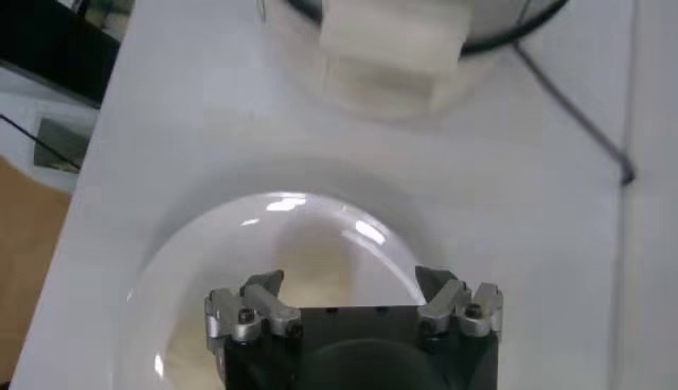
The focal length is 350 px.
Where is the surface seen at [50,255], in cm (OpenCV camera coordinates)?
(-88.6, 16.6, 104.9)

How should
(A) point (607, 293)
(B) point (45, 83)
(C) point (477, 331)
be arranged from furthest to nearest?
(B) point (45, 83) → (A) point (607, 293) → (C) point (477, 331)

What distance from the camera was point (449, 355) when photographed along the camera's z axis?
0.133 meters

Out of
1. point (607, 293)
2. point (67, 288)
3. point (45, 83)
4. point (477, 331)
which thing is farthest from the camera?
point (45, 83)

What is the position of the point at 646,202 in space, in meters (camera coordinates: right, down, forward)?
(0.334, 0.002, 0.378)

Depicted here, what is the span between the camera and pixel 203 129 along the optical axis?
37.8cm

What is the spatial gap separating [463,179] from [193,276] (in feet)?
0.997

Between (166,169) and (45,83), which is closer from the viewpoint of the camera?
(166,169)

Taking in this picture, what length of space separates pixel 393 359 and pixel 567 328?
0.347m

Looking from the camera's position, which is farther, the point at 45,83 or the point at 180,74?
the point at 45,83

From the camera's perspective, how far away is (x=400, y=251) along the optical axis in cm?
35.1

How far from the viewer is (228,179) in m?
0.373

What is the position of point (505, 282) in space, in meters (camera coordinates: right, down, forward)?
(0.179, 0.088, 0.379)

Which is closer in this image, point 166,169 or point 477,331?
point 477,331

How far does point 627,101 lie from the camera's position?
423mm

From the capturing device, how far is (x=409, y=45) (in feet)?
0.641

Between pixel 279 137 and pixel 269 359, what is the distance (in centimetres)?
28.5

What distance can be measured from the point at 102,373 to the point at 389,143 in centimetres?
37.3

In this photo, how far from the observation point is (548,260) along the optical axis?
38.6 centimetres

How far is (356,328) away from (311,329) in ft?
0.063

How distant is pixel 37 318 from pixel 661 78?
713mm

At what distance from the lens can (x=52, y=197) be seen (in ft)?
3.496

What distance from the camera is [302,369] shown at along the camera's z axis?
0.127 meters
